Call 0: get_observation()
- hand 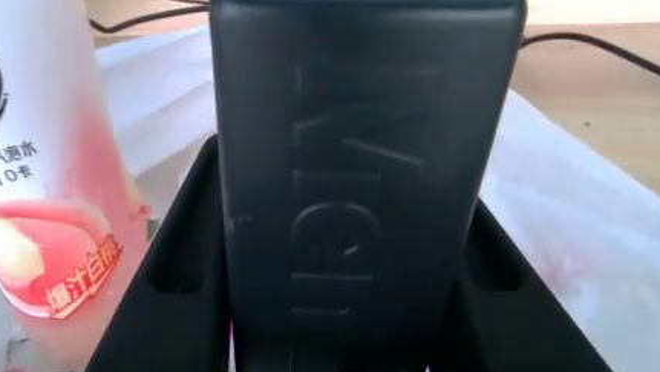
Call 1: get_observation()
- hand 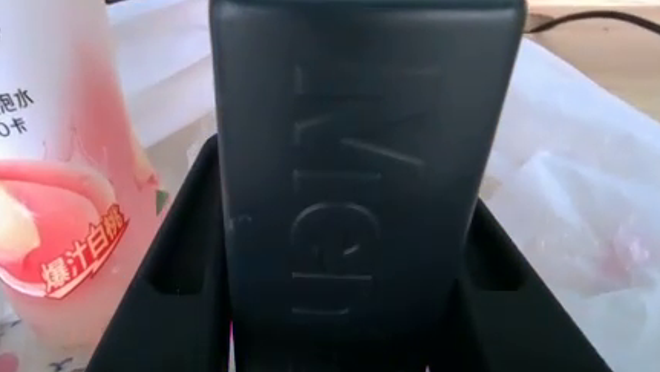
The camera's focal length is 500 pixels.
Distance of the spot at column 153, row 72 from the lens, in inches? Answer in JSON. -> {"result_in": 9.3}
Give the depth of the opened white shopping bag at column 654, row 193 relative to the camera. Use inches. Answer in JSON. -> {"result_in": 6.2}
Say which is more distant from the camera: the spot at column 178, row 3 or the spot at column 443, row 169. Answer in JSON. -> {"result": "spot at column 178, row 3"}
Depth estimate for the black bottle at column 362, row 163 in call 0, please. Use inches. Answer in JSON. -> {"result_in": 2.6}
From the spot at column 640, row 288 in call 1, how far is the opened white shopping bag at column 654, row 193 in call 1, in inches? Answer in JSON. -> {"result_in": 1.2}
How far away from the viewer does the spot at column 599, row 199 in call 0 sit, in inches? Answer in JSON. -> {"result_in": 7.1}
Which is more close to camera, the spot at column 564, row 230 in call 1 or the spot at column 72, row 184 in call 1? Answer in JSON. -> {"result": "spot at column 72, row 184 in call 1"}
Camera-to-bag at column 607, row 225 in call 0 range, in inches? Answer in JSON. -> {"result_in": 6.8}
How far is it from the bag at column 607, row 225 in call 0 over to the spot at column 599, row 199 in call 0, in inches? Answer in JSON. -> {"result_in": 0.4}
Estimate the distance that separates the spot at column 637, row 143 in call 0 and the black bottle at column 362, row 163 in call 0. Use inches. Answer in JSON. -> {"result_in": 11.3}
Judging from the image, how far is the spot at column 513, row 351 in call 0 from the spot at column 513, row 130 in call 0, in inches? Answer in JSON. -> {"result_in": 5.8}
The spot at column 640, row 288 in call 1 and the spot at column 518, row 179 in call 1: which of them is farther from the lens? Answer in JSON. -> {"result": "spot at column 518, row 179 in call 1"}
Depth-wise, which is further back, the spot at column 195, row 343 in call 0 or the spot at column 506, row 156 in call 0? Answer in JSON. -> {"result": "spot at column 506, row 156 in call 0"}
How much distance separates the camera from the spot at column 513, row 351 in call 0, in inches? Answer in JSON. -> {"result_in": 2.9}
